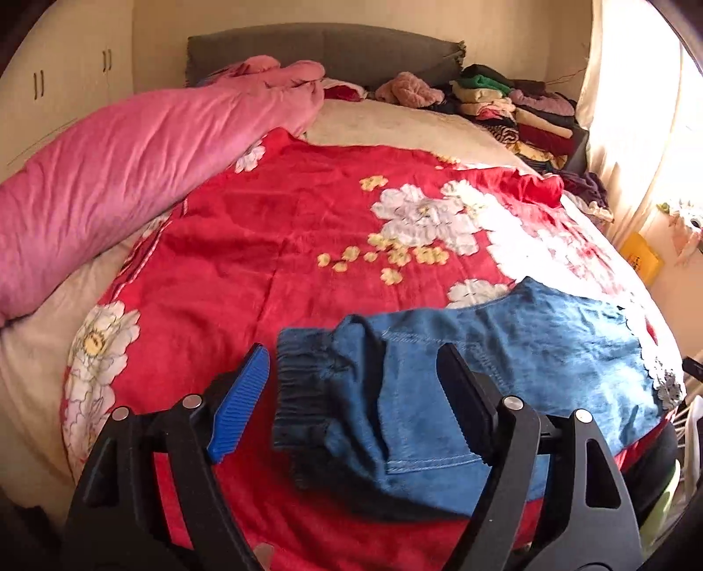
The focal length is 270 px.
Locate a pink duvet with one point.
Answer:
(110, 198)

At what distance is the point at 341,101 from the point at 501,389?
5.275 ft

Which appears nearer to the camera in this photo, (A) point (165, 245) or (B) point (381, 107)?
(A) point (165, 245)

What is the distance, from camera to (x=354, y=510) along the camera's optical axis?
0.133 meters

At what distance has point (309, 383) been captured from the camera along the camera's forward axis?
0.501ft

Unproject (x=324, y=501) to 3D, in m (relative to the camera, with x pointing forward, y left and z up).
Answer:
(0.137, 0.018, -0.149)

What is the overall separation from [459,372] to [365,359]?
90mm

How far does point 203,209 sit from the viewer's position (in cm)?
33.3

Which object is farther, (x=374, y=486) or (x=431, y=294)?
(x=431, y=294)

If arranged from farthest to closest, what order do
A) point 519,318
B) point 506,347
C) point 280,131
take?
point 280,131 → point 519,318 → point 506,347

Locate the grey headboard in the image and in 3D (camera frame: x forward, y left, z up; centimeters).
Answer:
(325, 48), at (137.3, 17.7, 161.7)

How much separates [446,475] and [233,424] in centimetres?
14.0

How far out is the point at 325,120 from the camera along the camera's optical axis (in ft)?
2.917

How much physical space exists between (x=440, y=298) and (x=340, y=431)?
0.601 ft

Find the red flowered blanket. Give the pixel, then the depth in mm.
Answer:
[286,246], 309 mm

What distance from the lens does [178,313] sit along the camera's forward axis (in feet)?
0.729

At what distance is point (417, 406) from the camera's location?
0.170 m

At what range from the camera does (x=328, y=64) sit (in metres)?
1.434

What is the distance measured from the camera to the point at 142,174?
0.293 metres

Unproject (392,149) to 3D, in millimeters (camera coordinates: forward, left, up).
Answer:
(545, -91, 290)
